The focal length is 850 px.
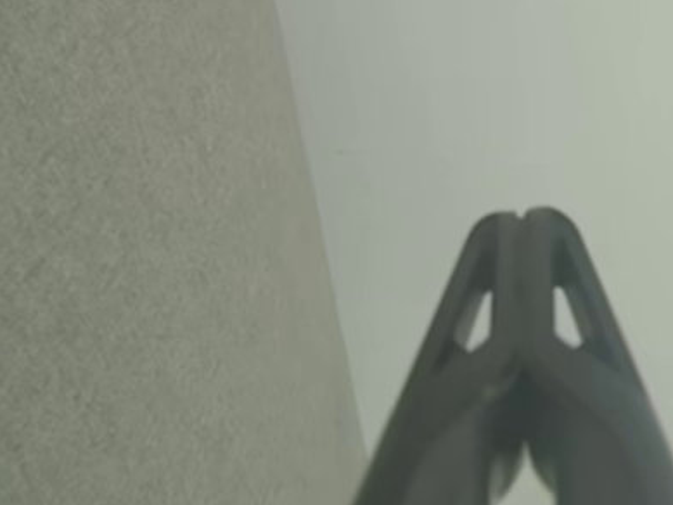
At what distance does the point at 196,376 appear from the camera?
0.987ft

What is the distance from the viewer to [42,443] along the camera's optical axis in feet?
0.76

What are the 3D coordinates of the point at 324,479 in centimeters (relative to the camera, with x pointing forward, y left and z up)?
(42.2, 0.4, -10.6)

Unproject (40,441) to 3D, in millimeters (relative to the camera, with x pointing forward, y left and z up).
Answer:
(232, 69, -45)

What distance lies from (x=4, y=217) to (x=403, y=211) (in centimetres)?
54.7

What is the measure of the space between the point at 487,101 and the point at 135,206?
1.442 ft

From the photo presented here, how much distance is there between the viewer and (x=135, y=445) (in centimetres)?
26.9

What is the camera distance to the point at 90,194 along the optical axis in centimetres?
24.3

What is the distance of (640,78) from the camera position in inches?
23.97

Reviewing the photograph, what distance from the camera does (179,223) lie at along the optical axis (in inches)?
11.25

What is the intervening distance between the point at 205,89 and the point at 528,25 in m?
0.37

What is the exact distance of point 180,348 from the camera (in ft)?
0.95

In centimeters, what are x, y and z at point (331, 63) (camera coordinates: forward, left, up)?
(66.8, 0.4, 14.6)

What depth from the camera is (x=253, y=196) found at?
34.1cm

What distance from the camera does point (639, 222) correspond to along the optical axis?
2.273 feet

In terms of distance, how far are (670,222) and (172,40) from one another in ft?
1.72
